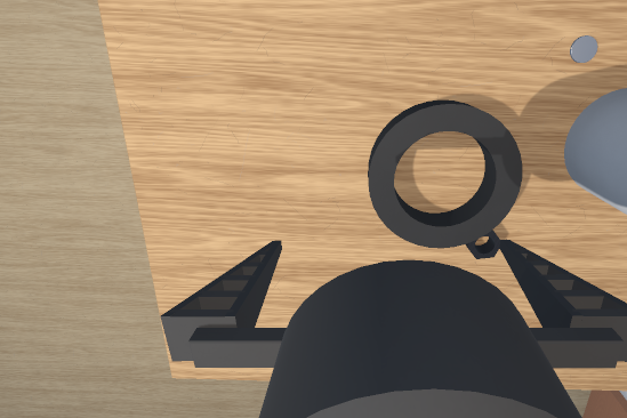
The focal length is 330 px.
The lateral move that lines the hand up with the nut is 91 mm to the right.
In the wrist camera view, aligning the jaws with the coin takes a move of 145 mm to the right and 89 mm up.
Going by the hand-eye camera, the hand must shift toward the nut down.
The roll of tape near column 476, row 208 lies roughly 127 mm from the fingertips.
